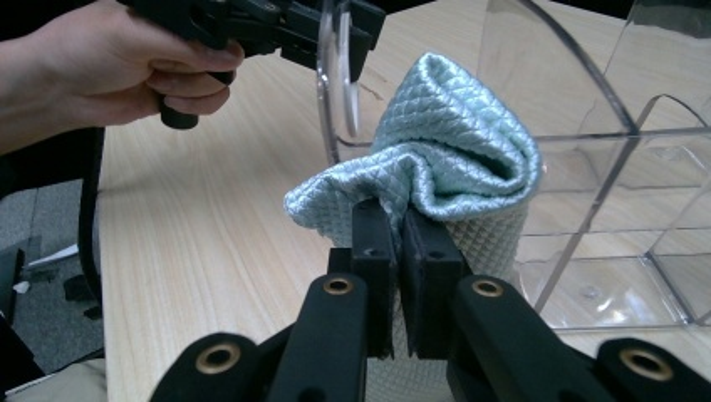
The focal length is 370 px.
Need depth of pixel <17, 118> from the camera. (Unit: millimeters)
214 mm

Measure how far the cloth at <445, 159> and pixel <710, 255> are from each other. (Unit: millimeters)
215 mm

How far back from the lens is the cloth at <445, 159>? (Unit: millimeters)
91 mm

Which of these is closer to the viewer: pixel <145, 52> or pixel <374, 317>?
pixel <374, 317>

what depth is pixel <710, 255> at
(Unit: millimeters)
205 mm

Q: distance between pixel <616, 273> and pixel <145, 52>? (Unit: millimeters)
277 mm

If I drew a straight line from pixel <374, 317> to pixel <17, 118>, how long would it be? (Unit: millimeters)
256 mm

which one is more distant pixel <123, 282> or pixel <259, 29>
pixel <123, 282>

